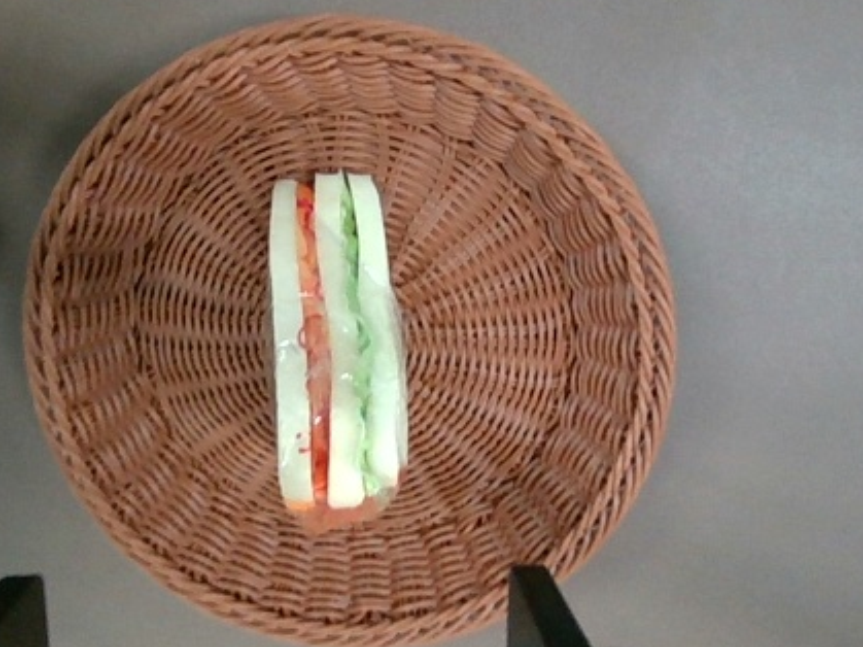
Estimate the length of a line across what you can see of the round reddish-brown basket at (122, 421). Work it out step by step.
Physical size ≈ 28.9 cm
Opposite edges: (77, 490), (622, 170)
Apparent size = √((622 - 77)² + (490 - 170)²) = 632 px
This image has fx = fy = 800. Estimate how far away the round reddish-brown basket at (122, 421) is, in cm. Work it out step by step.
Distance from the camera = focal length × physical size / apparent size = 800 × 28.9 / 632 = 36.6 cm
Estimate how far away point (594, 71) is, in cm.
37.1
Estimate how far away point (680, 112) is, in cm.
37.3
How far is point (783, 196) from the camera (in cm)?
37.9
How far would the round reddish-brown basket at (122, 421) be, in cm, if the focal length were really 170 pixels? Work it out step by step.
Distance from the camera = focal length × physical size / apparent size = 170 × 28.9 / 632 = 7.8 cm
